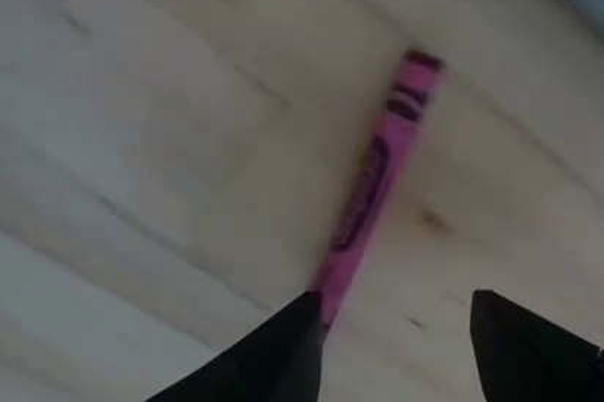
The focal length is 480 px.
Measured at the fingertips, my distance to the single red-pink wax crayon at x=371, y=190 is 3 cm.
